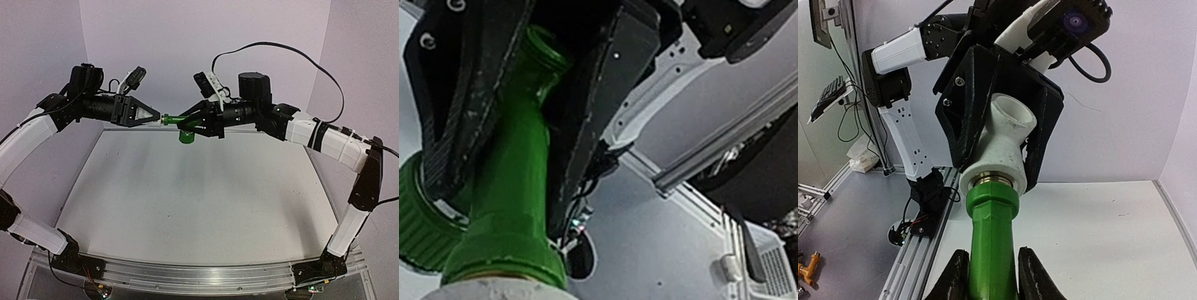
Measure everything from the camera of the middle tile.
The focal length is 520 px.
farther from camera (the spot at (x=410, y=23) vs the spot at (x=519, y=111)) ... spot at (x=410, y=23)
est. distance the spot at (x=570, y=159) to the spot at (x=410, y=23) (meters) ... 0.698
straight-line distance the spot at (x=519, y=111) to the spot at (x=629, y=248) (meters) ... 0.716
the spot at (x=570, y=159) depth (meters) ... 0.142
